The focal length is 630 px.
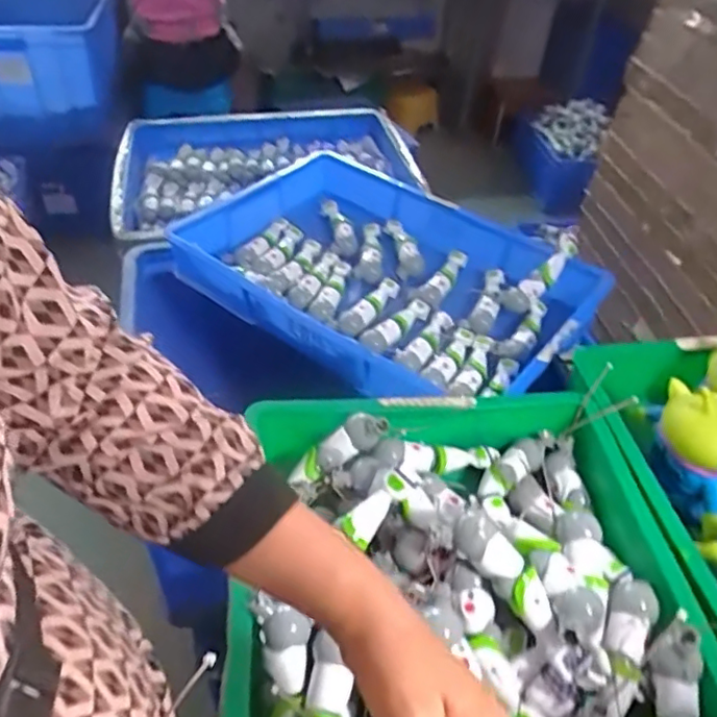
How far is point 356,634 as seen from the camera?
31.3 cm

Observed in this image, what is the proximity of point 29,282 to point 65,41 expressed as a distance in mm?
2196

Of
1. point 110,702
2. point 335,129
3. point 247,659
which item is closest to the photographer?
point 110,702

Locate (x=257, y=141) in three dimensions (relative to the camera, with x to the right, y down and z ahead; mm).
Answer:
(-243, -525, 1527)

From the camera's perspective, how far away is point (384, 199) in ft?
3.614

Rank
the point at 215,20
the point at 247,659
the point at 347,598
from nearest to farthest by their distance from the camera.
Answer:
1. the point at 347,598
2. the point at 247,659
3. the point at 215,20

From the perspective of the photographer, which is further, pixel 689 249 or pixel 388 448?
pixel 689 249

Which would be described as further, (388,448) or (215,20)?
(215,20)

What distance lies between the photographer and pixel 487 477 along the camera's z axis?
25.89 inches

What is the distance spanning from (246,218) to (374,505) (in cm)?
58.8

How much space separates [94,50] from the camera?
7.253ft

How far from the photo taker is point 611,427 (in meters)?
0.651

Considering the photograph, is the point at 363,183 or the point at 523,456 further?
the point at 363,183

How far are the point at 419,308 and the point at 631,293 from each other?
2.324 ft

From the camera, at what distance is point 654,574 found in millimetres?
561

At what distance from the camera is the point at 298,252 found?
1017 mm

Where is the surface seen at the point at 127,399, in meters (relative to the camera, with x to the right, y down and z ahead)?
(-0.122, 0.022, 0.334)

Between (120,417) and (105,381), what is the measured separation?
21 mm

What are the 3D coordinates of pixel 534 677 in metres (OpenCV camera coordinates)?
(0.131, 0.239, 0.473)

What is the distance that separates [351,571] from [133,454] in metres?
0.129

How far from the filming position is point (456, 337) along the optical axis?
34.04 inches

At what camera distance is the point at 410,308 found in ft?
2.980

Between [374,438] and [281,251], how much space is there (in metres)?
0.463
